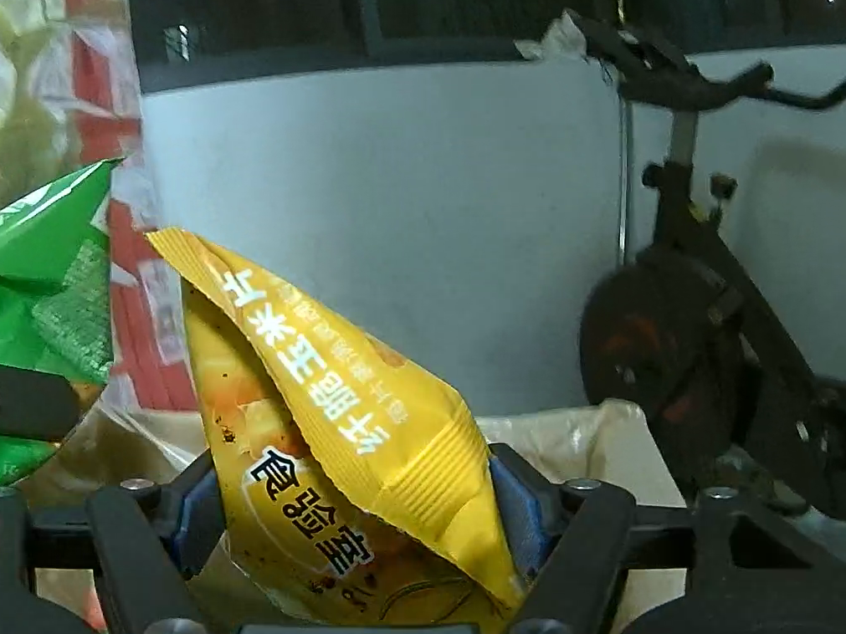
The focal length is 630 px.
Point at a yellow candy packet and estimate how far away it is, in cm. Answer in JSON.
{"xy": [352, 465], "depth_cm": 10.5}
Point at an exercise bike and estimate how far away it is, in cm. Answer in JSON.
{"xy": [682, 336], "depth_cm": 107.2}
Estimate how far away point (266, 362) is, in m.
0.110
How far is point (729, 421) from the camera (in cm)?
102.8
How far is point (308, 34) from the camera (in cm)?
126.8
